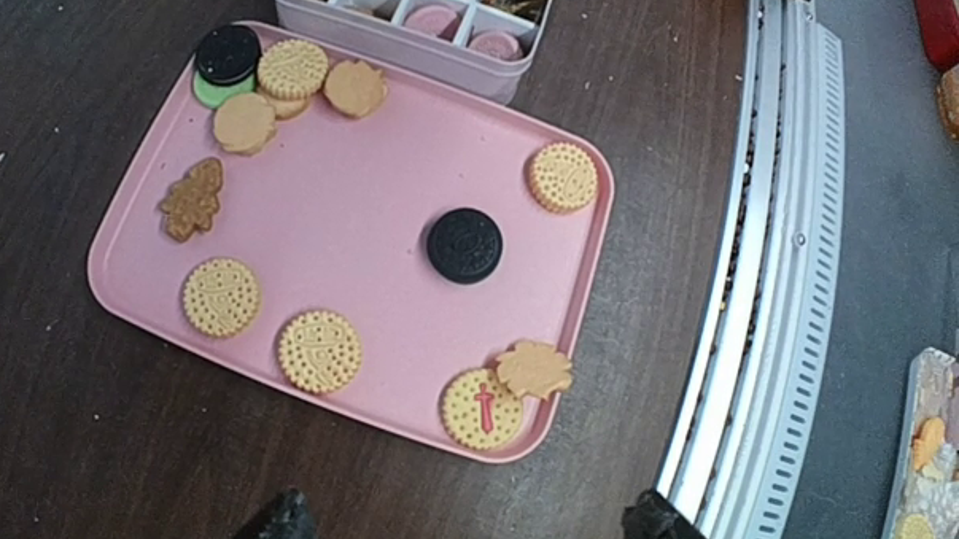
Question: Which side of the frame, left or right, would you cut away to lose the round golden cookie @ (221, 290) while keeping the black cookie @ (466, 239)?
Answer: Left.

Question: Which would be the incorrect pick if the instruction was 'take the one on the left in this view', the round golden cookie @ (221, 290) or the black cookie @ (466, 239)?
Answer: The black cookie.

